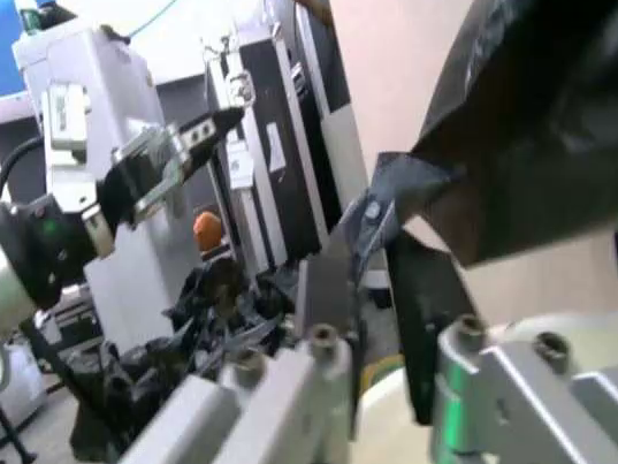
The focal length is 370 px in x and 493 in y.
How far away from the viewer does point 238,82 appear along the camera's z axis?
1.172m

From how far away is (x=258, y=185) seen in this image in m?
1.192

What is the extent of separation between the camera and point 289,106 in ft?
4.062

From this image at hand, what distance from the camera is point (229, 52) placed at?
116.1cm

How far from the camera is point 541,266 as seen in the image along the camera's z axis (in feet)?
1.528

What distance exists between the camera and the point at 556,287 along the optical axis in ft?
1.482

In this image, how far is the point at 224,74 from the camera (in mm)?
1157

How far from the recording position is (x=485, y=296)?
0.553 meters
